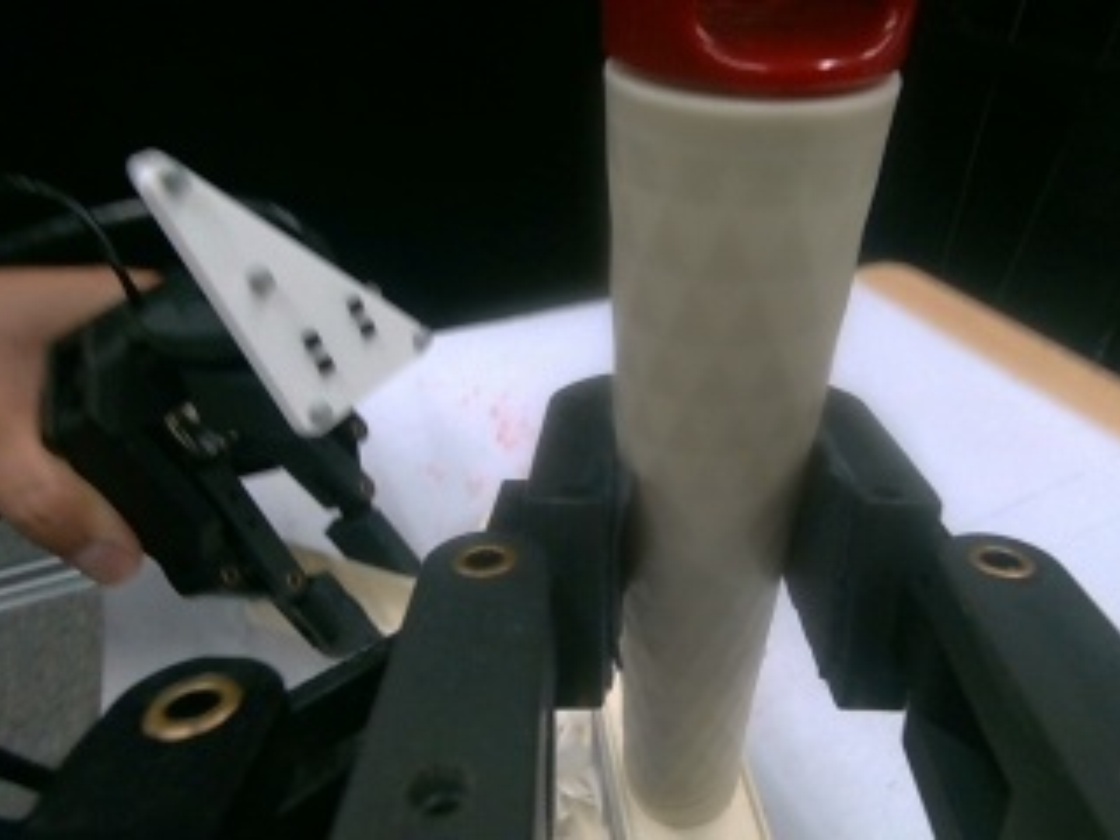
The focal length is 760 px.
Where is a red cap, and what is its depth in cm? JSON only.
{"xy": [757, 47], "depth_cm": 5.8}
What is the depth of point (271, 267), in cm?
18.7
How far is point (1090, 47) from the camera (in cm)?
116.0
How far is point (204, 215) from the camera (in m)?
0.17
